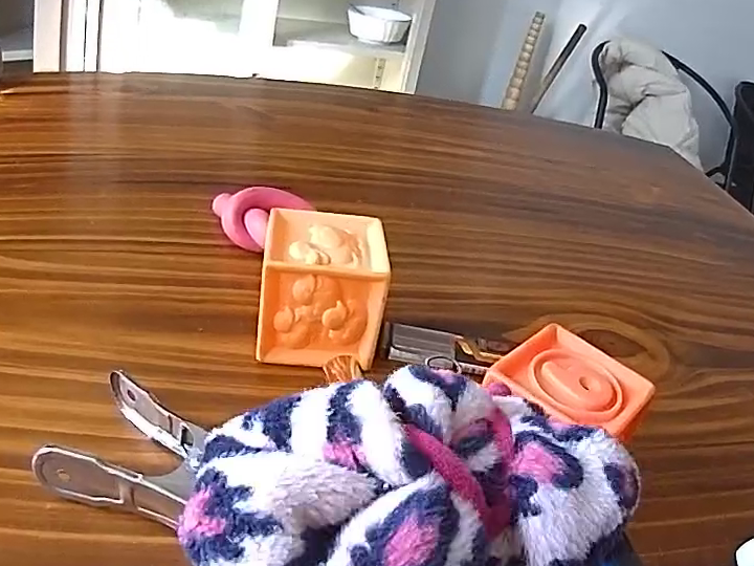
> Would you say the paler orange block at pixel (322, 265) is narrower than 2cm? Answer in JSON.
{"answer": false}
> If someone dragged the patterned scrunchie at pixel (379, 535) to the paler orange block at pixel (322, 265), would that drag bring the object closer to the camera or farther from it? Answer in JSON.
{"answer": "farther"}
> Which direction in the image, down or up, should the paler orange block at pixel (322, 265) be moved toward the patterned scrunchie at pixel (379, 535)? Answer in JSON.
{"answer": "down"}
